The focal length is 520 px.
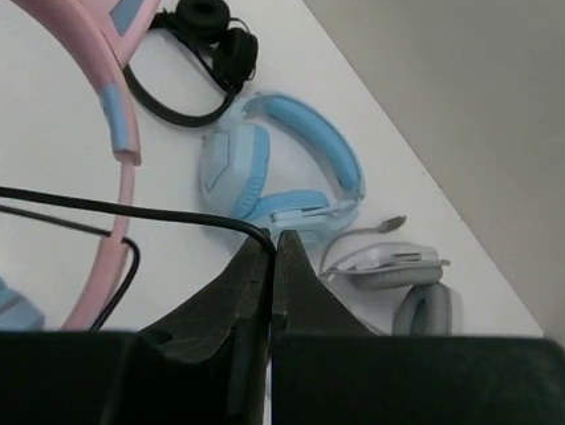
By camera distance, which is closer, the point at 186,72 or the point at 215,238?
the point at 215,238

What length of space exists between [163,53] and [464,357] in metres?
0.65

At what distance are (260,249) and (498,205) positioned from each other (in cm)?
72.6

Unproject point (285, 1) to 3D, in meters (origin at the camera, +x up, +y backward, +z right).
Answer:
(0.321, -0.771, 0.005)

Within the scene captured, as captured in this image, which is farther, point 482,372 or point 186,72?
point 186,72

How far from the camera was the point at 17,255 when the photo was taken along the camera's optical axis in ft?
1.59

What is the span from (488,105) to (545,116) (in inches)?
2.93

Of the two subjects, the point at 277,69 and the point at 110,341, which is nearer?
the point at 110,341

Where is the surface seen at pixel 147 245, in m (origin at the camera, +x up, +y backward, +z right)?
(-0.033, -0.552, -0.141)

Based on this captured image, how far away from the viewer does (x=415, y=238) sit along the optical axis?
76.1 centimetres

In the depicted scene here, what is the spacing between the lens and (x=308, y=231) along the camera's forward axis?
56.4cm

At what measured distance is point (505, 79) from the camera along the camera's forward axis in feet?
2.15

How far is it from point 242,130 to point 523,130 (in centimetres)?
39.0

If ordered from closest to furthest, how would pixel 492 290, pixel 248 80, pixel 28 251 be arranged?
pixel 28 251
pixel 248 80
pixel 492 290

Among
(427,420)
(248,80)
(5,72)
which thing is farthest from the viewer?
(248,80)

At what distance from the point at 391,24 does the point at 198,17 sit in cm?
27.8

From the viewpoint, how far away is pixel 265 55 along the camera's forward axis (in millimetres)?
718

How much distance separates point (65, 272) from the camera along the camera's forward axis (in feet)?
1.65

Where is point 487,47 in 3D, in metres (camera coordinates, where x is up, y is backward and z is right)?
(0.213, -0.649, 0.264)

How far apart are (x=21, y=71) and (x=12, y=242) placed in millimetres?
182

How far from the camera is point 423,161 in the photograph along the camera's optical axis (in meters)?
0.81

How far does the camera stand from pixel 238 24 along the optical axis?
2.320 ft

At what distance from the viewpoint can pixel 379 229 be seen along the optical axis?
72.3cm
